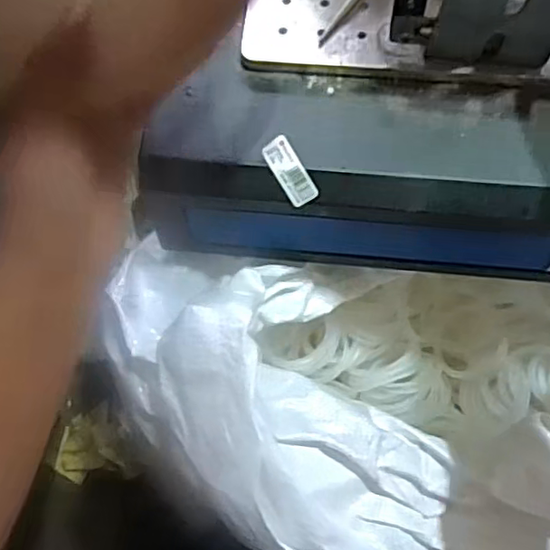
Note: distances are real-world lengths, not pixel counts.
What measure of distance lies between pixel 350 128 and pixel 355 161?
0.074 feet

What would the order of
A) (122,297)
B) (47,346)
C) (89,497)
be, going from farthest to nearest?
(89,497) > (122,297) > (47,346)

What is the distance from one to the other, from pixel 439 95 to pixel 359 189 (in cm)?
7.8

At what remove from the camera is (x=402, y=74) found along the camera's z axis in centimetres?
38.0

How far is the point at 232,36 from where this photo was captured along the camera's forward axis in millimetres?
392

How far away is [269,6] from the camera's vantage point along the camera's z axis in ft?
1.29

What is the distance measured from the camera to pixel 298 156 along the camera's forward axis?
13.97 inches

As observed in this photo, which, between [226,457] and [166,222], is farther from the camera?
[166,222]

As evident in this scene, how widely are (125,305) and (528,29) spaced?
11.72 inches

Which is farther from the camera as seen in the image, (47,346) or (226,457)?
(226,457)

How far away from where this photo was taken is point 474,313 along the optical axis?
52.7 centimetres

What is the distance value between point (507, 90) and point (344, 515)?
28.7 cm

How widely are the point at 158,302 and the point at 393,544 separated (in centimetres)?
23.2

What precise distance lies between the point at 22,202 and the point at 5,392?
0.10m

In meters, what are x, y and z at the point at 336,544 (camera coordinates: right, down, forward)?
(0.038, 0.170, 0.361)

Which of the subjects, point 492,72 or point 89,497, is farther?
point 89,497

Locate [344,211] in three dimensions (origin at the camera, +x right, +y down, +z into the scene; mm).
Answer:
(42, -38, 368)

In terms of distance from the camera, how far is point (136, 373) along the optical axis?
1.265 feet

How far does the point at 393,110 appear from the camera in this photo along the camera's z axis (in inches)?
14.63

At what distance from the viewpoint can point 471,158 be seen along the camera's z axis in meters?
0.36

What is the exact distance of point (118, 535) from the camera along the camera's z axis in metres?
0.85

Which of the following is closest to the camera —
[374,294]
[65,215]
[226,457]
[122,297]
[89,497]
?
[65,215]

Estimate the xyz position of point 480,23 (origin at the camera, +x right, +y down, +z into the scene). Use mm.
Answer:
(114, -139, 346)
